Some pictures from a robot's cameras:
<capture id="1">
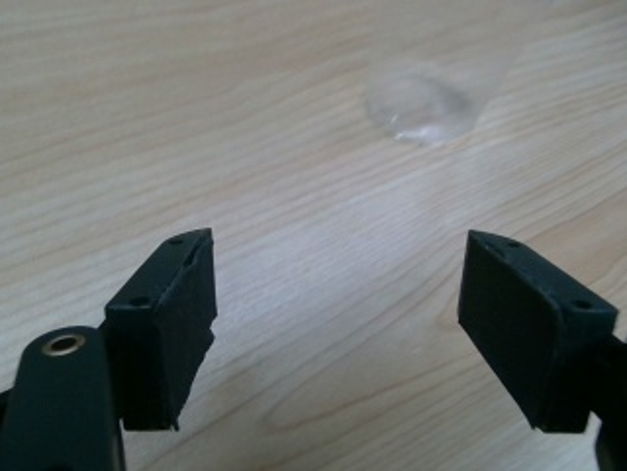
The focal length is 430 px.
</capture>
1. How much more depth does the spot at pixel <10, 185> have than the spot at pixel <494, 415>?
2.8 centimeters
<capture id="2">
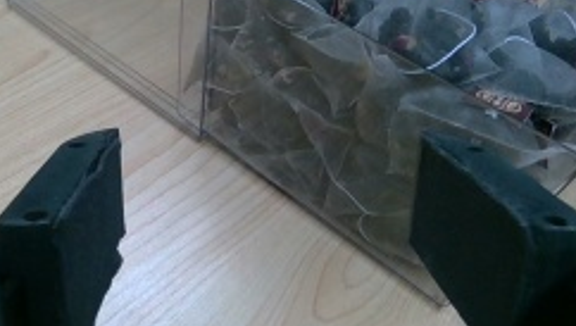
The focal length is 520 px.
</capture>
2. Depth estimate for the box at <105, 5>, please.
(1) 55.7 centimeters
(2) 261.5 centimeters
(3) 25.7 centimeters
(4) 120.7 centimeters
(3) 25.7 centimeters
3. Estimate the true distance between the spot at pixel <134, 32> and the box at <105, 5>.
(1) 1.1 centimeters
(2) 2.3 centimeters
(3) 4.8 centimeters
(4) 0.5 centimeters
(2) 2.3 centimeters
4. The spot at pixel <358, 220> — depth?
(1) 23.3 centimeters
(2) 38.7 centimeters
(1) 23.3 centimeters
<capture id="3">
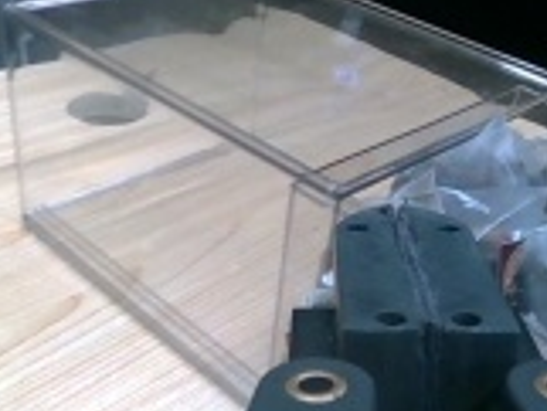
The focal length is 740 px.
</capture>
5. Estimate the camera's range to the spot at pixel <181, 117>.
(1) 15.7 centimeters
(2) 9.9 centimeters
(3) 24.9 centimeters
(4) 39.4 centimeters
(3) 24.9 centimeters
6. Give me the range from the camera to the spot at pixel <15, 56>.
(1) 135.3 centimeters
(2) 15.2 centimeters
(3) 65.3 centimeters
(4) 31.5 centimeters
(4) 31.5 centimeters
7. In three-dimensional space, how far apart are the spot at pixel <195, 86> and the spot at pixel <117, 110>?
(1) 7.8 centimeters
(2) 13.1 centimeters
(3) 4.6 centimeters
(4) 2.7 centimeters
(2) 13.1 centimeters
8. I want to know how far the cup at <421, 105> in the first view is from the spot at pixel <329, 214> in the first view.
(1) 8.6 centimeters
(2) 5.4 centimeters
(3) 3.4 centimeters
(2) 5.4 centimeters
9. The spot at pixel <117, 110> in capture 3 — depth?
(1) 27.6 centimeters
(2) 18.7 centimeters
(1) 27.6 centimeters
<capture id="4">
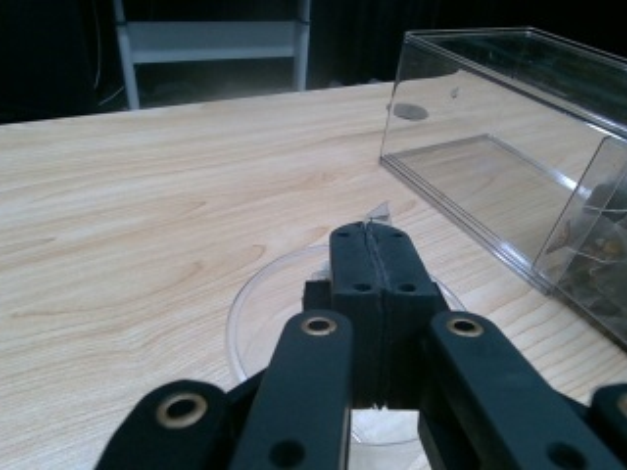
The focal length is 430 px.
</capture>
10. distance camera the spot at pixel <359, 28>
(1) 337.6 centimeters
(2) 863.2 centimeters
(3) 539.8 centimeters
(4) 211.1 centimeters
(4) 211.1 centimeters
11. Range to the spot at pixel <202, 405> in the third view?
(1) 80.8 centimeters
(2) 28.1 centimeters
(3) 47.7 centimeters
(2) 28.1 centimeters
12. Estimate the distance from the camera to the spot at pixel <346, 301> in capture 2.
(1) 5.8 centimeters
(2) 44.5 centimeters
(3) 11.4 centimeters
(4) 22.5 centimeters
(4) 22.5 centimeters
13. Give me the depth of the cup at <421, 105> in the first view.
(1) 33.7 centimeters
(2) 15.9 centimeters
(2) 15.9 centimeters
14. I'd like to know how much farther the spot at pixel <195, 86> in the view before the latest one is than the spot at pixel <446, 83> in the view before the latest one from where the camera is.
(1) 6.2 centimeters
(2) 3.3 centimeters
(1) 6.2 centimeters
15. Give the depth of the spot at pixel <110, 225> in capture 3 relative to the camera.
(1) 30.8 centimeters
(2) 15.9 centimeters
(1) 30.8 centimeters
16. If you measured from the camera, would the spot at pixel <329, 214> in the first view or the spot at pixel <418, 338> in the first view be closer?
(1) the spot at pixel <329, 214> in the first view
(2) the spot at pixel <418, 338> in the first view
(2) the spot at pixel <418, 338> in the first view
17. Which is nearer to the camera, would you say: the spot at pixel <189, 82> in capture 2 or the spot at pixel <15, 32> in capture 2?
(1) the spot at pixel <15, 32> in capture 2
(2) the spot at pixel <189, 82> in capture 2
(2) the spot at pixel <189, 82> in capture 2
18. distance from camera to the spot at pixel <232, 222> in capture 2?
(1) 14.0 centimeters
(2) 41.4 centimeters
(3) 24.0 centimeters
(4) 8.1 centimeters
(3) 24.0 centimeters
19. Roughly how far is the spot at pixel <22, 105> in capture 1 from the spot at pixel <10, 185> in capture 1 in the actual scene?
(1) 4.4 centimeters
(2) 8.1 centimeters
(1) 4.4 centimeters
